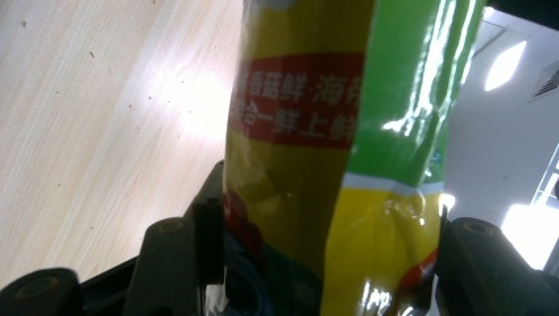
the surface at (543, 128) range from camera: 2259 mm
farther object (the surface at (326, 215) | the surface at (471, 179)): the surface at (471, 179)
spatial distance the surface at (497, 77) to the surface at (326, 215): 3253 mm
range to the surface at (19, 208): 174 mm
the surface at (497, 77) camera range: 2552 mm
